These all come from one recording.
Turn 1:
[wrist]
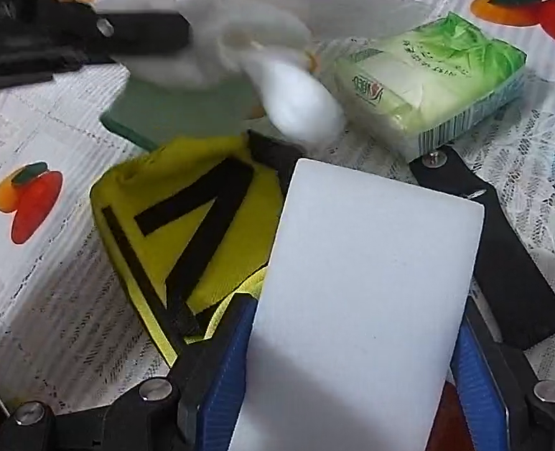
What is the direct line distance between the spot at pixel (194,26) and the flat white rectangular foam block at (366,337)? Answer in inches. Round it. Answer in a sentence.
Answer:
They're about 6 inches apart.
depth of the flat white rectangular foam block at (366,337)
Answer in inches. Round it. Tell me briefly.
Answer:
Looks like 4 inches.
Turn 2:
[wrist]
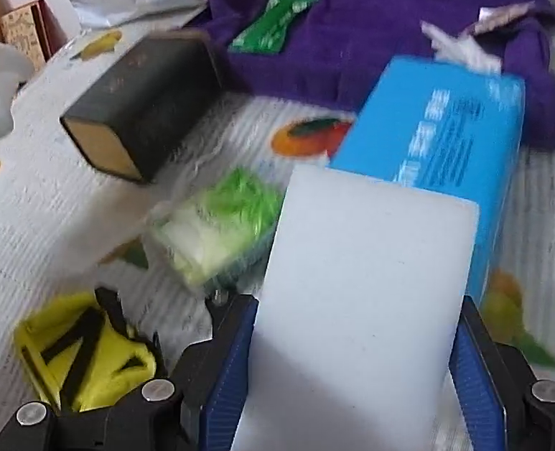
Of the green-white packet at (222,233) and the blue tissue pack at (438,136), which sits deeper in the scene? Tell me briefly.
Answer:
Farther: the green-white packet
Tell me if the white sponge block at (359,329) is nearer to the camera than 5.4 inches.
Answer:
Yes.
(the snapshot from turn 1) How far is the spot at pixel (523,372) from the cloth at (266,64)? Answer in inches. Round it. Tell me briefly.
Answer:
5 inches or so.
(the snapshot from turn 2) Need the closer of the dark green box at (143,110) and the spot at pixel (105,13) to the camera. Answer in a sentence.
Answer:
The dark green box at (143,110) is in front.
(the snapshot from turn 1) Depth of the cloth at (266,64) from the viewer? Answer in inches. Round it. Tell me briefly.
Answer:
Looks like 6 inches.
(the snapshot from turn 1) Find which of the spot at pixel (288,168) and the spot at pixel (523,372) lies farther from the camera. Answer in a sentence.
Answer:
The spot at pixel (288,168) lies farther out.
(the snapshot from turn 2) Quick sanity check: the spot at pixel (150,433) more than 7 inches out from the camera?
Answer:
No.
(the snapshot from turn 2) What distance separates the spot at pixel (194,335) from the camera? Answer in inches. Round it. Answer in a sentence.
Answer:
It's roughly 9 inches from the lens.
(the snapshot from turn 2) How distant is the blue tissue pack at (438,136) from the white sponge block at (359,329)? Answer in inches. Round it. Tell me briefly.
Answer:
About 5 inches, straight-line.
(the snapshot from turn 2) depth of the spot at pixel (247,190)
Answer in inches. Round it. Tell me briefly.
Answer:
Approximately 11 inches.
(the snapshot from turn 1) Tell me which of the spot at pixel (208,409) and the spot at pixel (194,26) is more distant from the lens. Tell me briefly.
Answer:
the spot at pixel (194,26)
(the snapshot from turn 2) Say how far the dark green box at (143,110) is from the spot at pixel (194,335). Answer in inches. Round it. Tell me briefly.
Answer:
Approximately 6 inches.
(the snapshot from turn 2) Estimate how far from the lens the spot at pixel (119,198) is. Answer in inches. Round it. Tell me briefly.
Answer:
13 inches.
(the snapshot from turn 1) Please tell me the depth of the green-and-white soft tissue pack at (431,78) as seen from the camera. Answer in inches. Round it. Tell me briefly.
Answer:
Roughly 6 inches.
